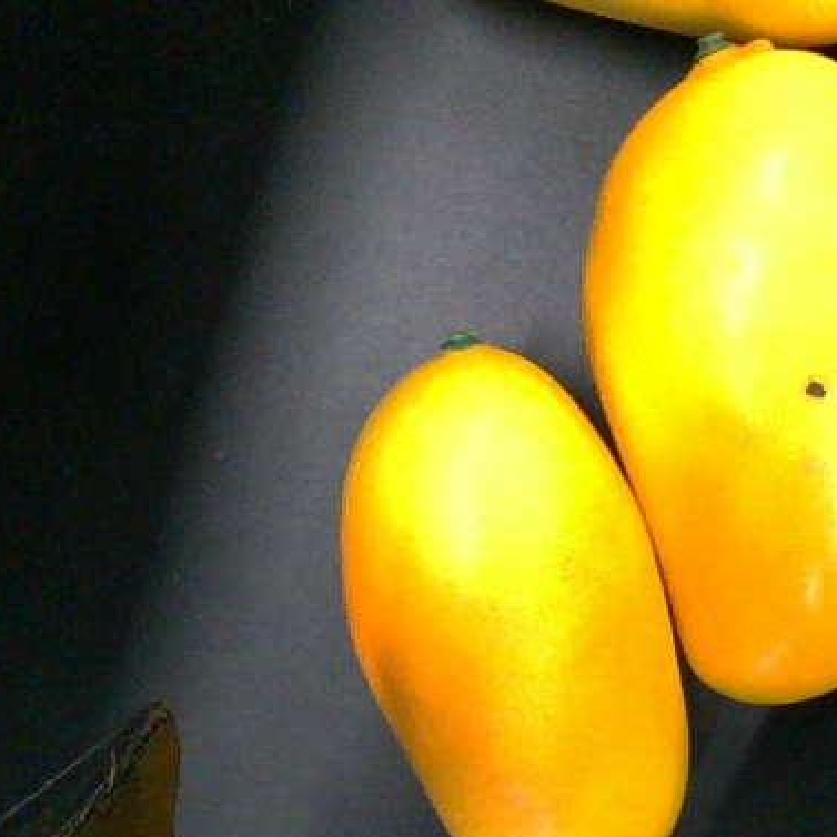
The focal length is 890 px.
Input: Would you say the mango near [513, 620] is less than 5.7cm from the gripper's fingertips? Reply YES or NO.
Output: YES
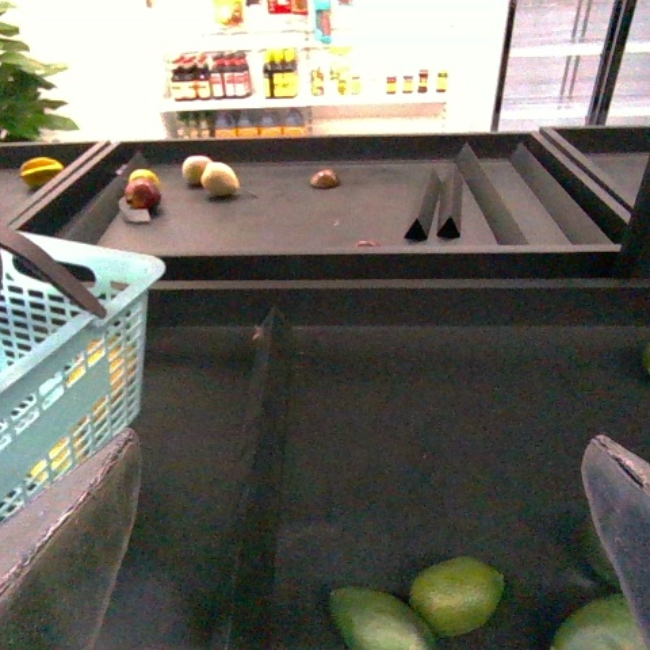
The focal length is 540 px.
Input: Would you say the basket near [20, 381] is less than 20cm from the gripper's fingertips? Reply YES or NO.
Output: NO
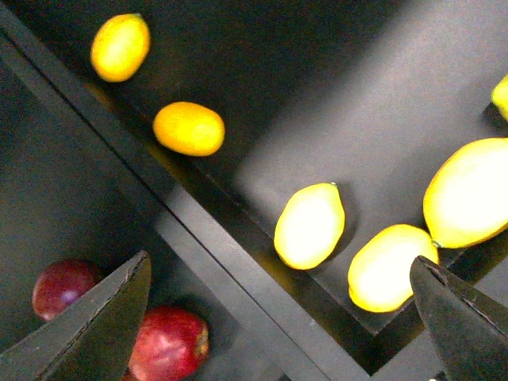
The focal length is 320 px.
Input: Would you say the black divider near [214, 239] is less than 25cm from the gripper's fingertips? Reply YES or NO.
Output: YES
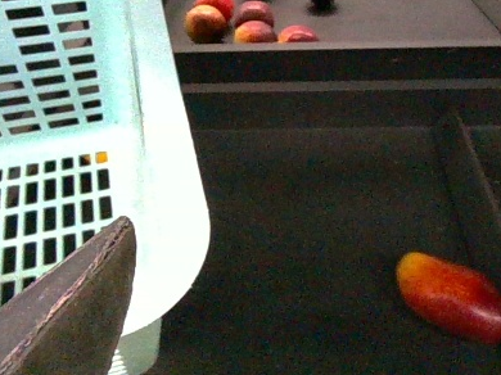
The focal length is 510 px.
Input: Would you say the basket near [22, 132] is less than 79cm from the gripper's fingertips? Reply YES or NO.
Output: YES
